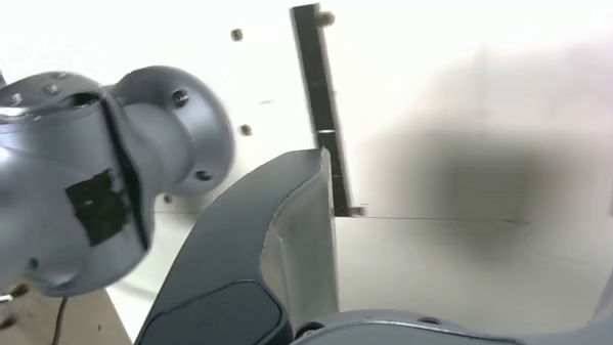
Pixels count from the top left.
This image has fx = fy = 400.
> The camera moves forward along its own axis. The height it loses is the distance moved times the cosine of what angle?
around 32°
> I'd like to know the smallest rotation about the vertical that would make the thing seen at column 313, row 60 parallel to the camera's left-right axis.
around 78°
